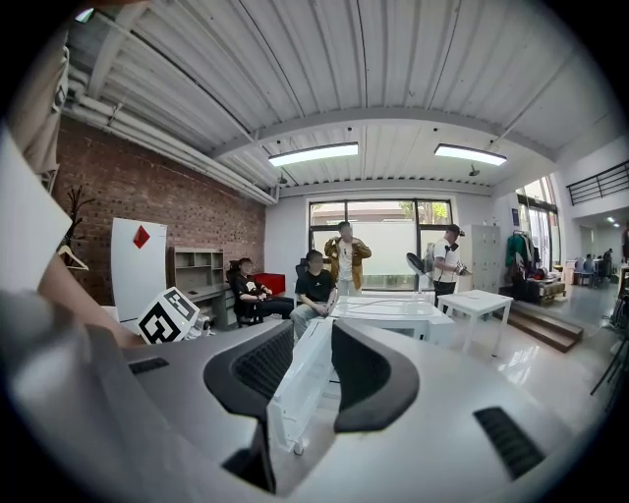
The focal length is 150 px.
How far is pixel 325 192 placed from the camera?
3420 millimetres

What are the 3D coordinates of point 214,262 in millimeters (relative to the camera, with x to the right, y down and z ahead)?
(-1786, 231, 2351)

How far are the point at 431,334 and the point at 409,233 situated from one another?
3.50 m

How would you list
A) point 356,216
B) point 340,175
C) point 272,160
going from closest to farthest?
point 272,160, point 340,175, point 356,216

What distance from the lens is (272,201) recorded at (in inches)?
141.80

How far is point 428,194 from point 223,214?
4493 millimetres

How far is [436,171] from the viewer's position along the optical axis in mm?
2348

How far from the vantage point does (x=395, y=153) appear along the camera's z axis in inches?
81.97

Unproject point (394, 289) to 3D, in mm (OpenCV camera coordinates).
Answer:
(1959, 973, 3335)

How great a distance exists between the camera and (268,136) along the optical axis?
160.5 cm

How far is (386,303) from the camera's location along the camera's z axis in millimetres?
642

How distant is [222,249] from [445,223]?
5.03m

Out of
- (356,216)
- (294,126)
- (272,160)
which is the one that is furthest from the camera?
(356,216)

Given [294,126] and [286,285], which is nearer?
[294,126]

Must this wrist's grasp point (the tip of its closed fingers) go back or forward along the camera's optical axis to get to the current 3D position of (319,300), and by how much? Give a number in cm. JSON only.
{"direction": "forward", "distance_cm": 190.6}

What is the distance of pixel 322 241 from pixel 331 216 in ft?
2.22

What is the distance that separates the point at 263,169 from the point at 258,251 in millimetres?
2003

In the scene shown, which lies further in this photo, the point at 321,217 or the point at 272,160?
the point at 321,217

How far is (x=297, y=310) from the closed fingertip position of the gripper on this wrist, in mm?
1843

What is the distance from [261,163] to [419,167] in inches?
121.46

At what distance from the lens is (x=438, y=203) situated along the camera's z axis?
3.03 metres

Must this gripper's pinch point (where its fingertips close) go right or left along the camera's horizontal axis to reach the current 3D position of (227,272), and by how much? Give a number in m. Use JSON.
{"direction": "left", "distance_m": 1.337}

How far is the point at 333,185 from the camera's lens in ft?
10.94

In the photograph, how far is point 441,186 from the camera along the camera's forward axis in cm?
266.3

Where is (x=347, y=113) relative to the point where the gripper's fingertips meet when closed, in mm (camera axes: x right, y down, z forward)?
(381, -1626, 1226)

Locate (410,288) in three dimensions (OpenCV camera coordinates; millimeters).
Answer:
(2353, 952, 3239)

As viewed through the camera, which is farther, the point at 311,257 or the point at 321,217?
the point at 321,217
